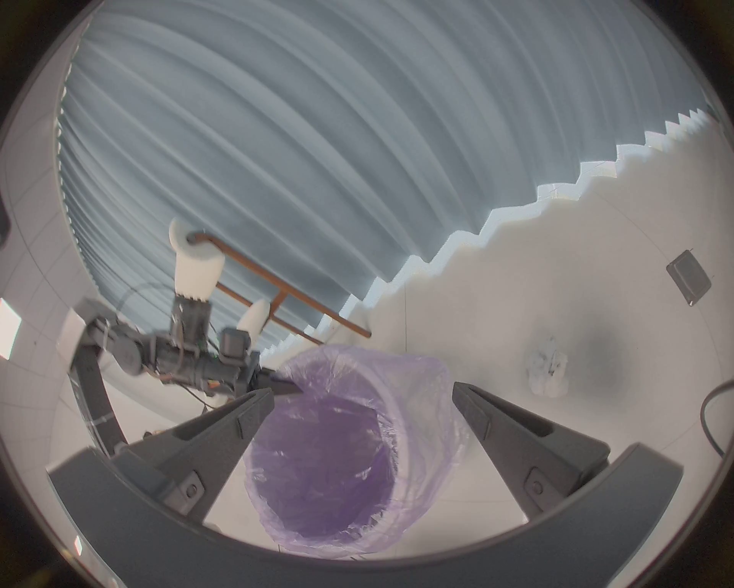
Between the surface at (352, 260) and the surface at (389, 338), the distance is 38.3 centimetres.
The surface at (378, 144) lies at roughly 52.6 centimetres from the camera.
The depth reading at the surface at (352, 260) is 88.2 centimetres.
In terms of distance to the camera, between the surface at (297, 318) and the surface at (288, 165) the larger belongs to the surface at (297, 318).
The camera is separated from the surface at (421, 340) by 61.7 centimetres.
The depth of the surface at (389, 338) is 72.7 centimetres.
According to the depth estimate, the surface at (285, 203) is 70.3 centimetres from the camera.
